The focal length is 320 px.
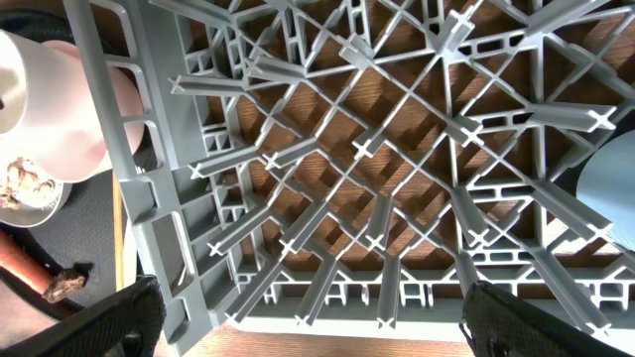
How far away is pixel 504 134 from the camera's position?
0.729ft

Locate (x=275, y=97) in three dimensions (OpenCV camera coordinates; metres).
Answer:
(-0.033, -0.067, 0.268)

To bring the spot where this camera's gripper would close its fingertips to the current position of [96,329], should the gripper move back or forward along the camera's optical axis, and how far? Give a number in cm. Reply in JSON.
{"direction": "back", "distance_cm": 2.9}

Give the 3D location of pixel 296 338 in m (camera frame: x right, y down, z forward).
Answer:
(-0.020, 0.169, 0.336)

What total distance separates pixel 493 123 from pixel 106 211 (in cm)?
39.1

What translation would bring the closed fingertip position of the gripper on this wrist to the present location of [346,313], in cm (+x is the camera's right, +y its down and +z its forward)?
(2.8, 8.3, 18.2)

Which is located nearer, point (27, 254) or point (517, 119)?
point (517, 119)

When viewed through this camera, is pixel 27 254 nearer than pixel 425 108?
No

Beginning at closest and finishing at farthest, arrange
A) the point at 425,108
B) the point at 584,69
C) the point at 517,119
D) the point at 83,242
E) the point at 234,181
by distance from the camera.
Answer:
the point at 584,69, the point at 517,119, the point at 425,108, the point at 234,181, the point at 83,242

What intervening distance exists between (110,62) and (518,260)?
31.4 cm

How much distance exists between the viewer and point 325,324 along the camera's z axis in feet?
0.913

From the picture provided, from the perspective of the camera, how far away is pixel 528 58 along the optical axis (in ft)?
0.692

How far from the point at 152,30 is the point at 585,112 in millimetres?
274

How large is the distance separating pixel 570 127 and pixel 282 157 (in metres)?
0.151

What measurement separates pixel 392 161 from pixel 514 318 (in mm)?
193

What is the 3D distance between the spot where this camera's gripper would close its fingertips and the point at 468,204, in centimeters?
15.0

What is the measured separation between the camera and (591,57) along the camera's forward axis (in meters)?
0.188

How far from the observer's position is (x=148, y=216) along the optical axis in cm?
22.7

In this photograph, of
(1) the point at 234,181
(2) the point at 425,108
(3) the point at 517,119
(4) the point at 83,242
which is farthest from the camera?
(4) the point at 83,242

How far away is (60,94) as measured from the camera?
250 millimetres

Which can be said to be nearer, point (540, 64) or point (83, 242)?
point (540, 64)

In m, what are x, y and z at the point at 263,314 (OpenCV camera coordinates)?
(-0.047, 0.127, 0.297)

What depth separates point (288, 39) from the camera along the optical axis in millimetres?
242

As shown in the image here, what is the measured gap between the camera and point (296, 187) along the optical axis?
0.266 meters

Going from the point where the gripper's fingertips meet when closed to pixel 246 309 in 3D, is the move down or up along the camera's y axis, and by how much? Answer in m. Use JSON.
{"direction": "down", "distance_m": 0.061}

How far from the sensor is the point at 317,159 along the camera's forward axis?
277 mm

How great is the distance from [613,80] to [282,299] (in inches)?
11.84
